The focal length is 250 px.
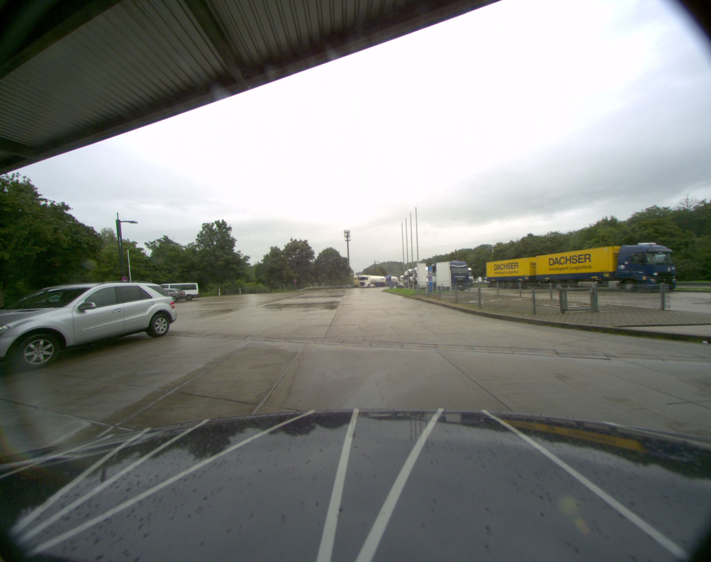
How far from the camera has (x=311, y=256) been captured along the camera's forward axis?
59.6 meters

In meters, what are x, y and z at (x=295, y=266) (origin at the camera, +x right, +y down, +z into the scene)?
(-14.24, -4.13, 58.26)

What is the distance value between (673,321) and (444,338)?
707 cm

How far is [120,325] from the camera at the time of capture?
6592mm

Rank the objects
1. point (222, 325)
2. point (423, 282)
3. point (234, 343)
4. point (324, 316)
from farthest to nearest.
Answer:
point (423, 282), point (324, 316), point (222, 325), point (234, 343)

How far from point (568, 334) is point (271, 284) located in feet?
182

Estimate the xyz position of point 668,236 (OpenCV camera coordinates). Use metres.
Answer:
(41.80, -6.38, 33.51)

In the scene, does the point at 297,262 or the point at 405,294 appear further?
the point at 297,262

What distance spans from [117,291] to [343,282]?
6535 centimetres

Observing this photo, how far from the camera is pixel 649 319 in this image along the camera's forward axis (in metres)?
7.83

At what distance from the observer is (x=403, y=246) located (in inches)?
1438

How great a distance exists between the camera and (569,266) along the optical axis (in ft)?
83.6

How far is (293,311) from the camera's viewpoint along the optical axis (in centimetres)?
1450

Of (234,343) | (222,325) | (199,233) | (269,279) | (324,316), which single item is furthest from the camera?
(269,279)

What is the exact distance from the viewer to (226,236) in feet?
138

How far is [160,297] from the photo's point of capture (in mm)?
8186

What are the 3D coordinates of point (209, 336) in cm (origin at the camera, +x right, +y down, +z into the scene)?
(-479, 172, 811)

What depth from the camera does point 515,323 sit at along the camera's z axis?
28.2 feet

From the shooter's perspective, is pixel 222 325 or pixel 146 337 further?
pixel 222 325

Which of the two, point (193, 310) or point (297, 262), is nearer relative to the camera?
point (193, 310)

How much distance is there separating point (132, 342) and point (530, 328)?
12590mm

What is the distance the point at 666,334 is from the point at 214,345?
1151cm

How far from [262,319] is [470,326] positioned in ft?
28.7
